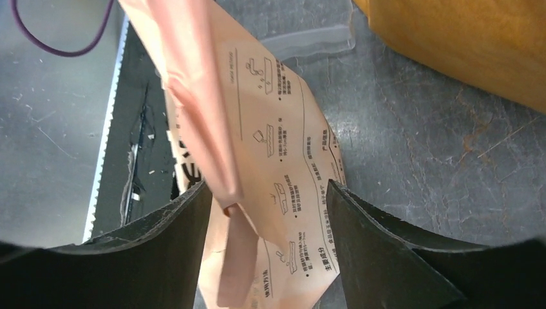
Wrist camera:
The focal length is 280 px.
Farther one, point (494, 242) or point (321, 55)? Reply in plain English.
Answer: Point (321, 55) is further away.
In the actual world, point (321, 55) is how far from point (26, 64), in centimetres? Reply in plain English.
Answer: I'd say 48.9 cm.
Which one's nearer, point (149, 169) or point (26, 64)? Reply in plain English.
Answer: Point (149, 169) is the nearer one.
Please give distance of point (337, 91) from point (516, 103). In centimetres, please. Reply in plain English.
Answer: Roughly 16.7 cm.
Is point (337, 91) out past 50 cm from the camera?
Answer: no
how far apart point (508, 220) and point (149, 169)
In centimetres, please. Reply in plain English.
Answer: Roughly 39.1 cm.
